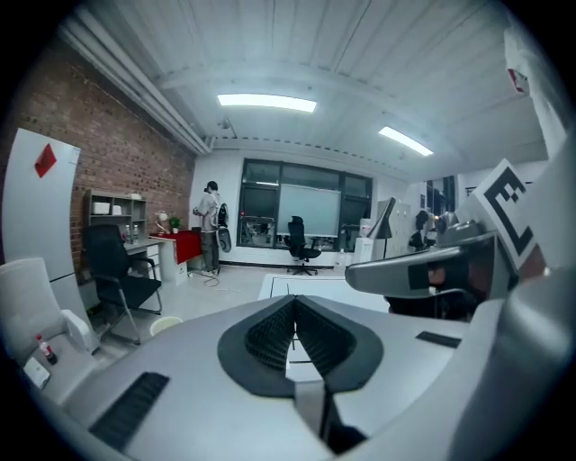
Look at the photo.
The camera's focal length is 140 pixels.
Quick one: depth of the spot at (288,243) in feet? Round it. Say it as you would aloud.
eleven feet
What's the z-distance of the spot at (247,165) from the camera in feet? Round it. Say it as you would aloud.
ten feet
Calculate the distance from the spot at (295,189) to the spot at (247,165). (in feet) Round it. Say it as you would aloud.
four feet
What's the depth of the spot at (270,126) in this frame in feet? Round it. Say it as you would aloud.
seven feet
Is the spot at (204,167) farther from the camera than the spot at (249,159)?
no
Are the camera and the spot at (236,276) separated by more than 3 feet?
yes
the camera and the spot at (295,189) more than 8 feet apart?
yes
